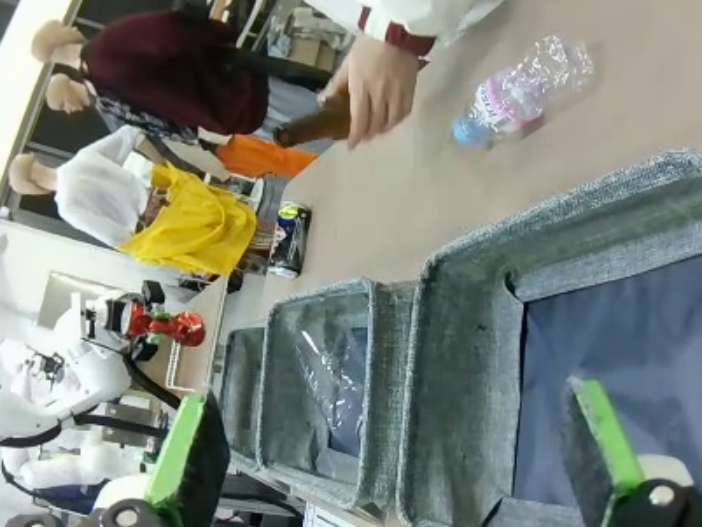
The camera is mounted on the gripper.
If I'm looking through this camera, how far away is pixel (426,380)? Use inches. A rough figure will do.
About 20 inches from the camera.
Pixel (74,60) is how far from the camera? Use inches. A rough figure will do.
Around 92 inches.
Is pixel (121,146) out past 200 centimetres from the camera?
yes
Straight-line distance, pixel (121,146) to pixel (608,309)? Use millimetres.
I get 2733 millimetres.
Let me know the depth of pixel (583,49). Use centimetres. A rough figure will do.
Depth: 51 centimetres.
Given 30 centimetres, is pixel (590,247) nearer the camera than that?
no
